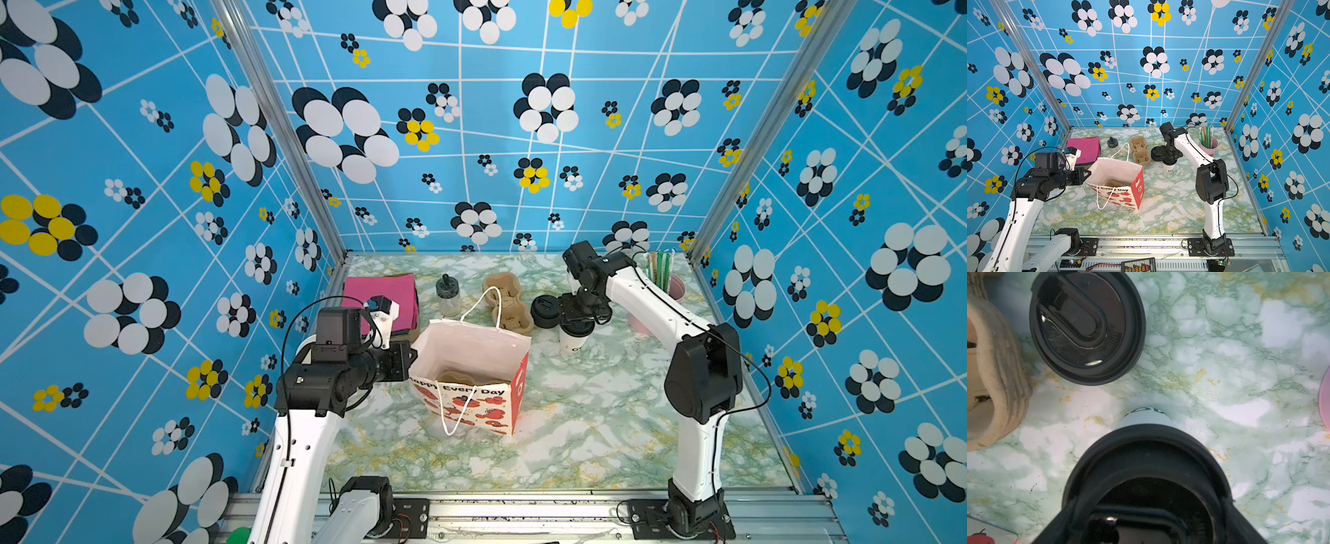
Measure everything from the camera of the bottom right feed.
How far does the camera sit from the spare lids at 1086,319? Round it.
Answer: Looking through the camera, the spare lids at 1086,319 is about 0.13 meters away.
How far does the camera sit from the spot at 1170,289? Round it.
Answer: Looking through the camera, the spot at 1170,289 is about 0.17 meters away.
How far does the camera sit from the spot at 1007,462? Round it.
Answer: Looking through the camera, the spot at 1007,462 is about 0.21 meters away.
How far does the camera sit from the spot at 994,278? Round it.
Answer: Looking through the camera, the spot at 994,278 is about 0.17 meters away.
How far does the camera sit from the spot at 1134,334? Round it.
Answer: Looking through the camera, the spot at 1134,334 is about 0.13 meters away.
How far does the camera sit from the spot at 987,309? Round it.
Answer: Looking through the camera, the spot at 987,309 is about 0.12 meters away.
